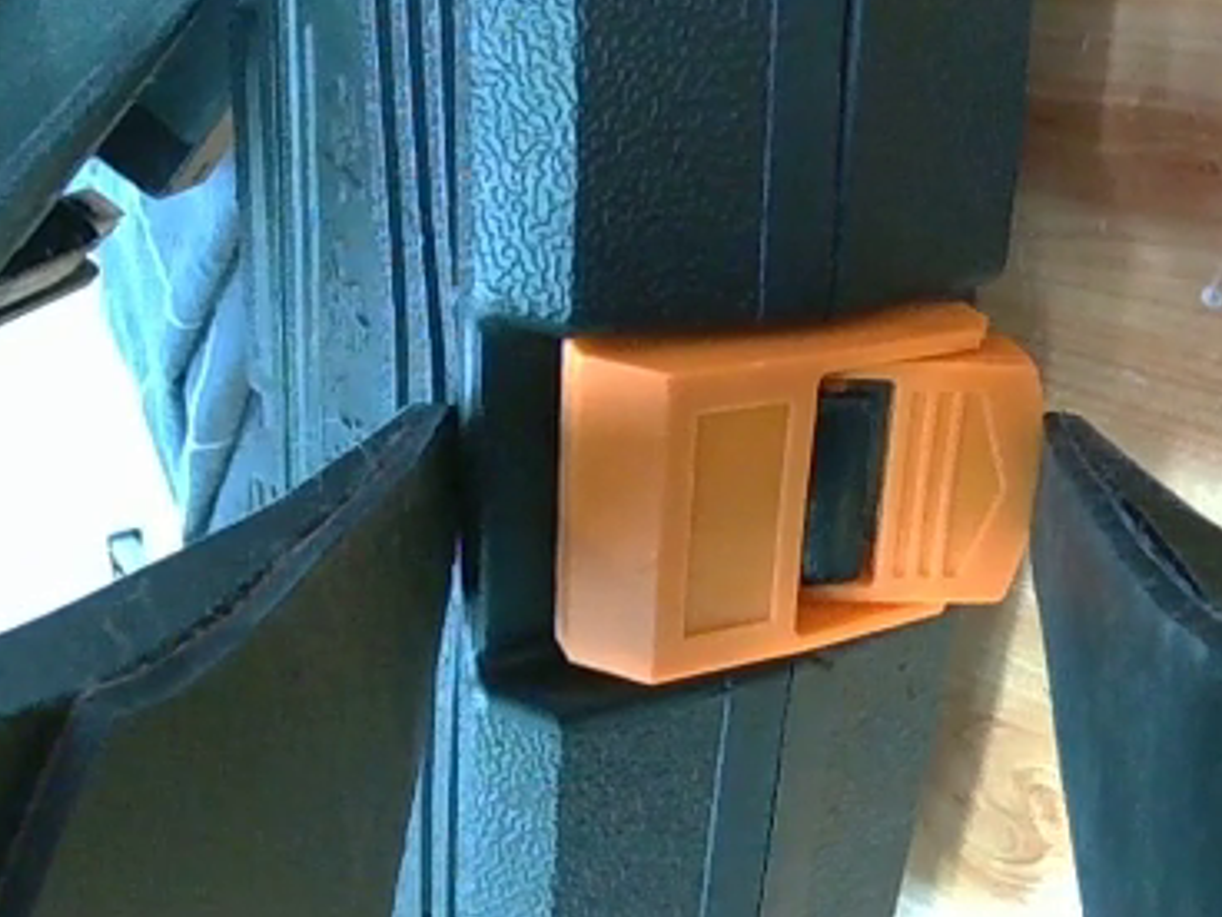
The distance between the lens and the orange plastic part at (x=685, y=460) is 12.0 centimeters.
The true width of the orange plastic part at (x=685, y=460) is 3.3 centimeters.
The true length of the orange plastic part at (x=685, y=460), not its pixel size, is 4.9 centimeters.
